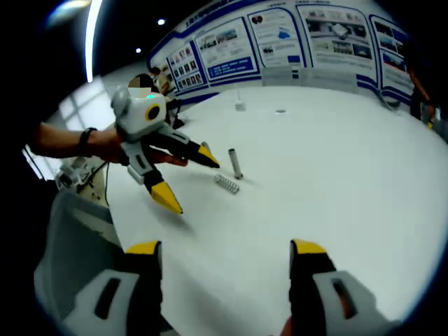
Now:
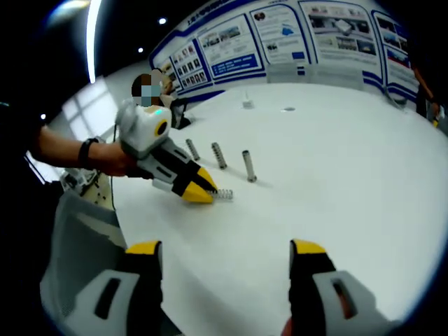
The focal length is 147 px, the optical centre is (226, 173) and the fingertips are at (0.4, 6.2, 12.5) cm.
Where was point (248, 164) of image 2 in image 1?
[235, 162]
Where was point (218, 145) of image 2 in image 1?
[206, 144]
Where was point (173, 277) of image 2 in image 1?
[170, 276]
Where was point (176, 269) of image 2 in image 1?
[171, 266]
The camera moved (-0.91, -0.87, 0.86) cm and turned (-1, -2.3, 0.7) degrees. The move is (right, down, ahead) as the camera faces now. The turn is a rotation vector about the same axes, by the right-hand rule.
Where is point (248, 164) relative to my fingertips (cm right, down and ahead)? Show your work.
Match in image 1: (235, 162)
Lens distortion: small
Without the rotation = (235, 162) rotated by (1, 2.3, -0.7) degrees = (241, 159)
Shift in x = 241 - 248 = -7 px, too small to triangulate
Estimated depth ~ 22.7 cm
Right of the camera = (x - centre x) * depth / focal length = (248 - 226) * 22.7 / 147 = 3.4 cm
Down from the camera = (y - centre y) * depth / focal length = (164 - 173) * 22.7 / 147 = -1.4 cm
Offset = (right, down, depth) - fingertips = (3.4, -1.4, 22.7) - (0.4, 6.2, 12.5) = (3.0, -7.6, 10.2) cm
Between the fingers? no
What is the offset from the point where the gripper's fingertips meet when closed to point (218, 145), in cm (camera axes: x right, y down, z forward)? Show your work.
Match in image 1: (206, 144)
Lens distortion: small
Without the rotation = (206, 144) rotated by (1, 2.3, -0.7) degrees = (212, 142)
Shift in x = 212 - 218 = -6 px, too small to triangulate
Estimated depth ~ 27.1 cm
Right of the camera = (x - centre x) * depth / focal length = (218 - 226) * 27.1 / 147 = -1.5 cm
Down from the camera = (y - centre y) * depth / focal length = (145 - 173) * 27.1 / 147 = -5.2 cm
Offset = (right, down, depth) - fingertips = (-1.5, -5.2, 27.1) - (0.4, 6.2, 12.5) = (-1.9, -11.4, 14.6) cm
Between the fingers? no
